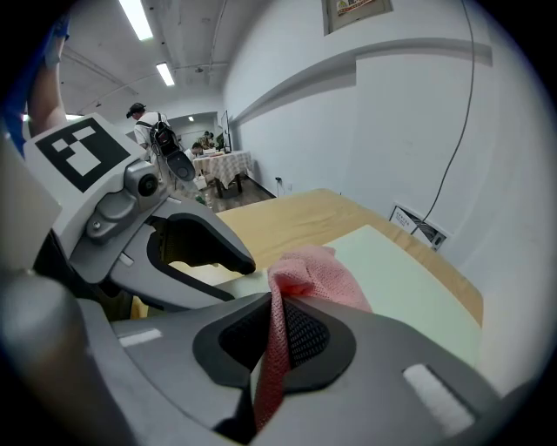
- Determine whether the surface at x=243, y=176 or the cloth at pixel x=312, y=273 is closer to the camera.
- the cloth at pixel x=312, y=273
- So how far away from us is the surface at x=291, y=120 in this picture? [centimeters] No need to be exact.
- 112 centimeters
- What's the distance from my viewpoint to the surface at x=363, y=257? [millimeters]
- 145 millimeters
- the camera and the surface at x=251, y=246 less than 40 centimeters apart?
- yes
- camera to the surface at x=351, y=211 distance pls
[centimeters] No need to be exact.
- 35 centimeters
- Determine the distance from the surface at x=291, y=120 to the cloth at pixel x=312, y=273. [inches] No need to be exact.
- 59 inches
